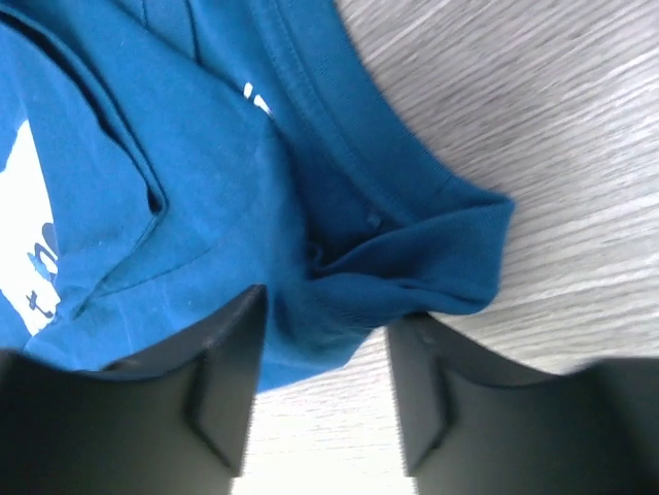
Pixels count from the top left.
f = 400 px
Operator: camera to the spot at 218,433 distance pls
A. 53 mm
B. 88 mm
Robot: B.
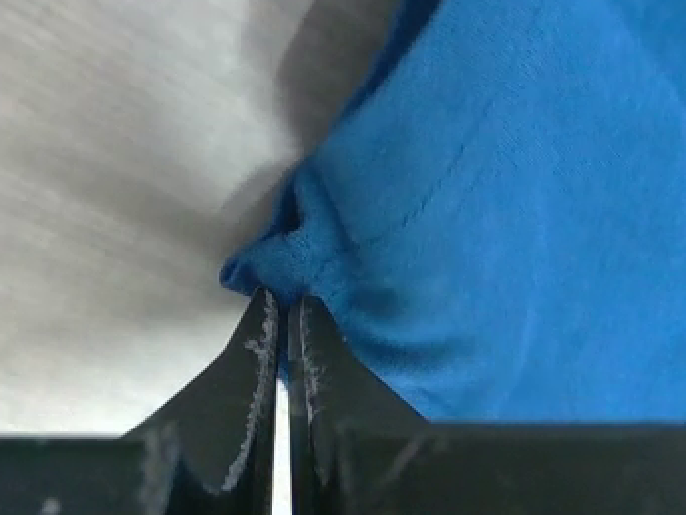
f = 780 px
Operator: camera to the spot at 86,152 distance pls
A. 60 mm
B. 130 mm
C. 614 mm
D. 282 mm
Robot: B.
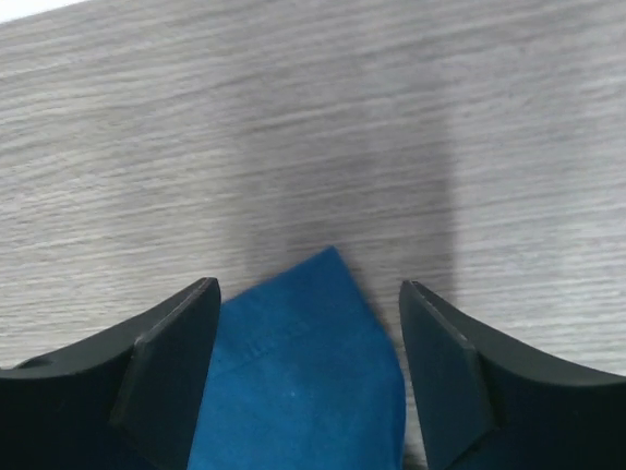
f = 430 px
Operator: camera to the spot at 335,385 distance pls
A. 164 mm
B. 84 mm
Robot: A.
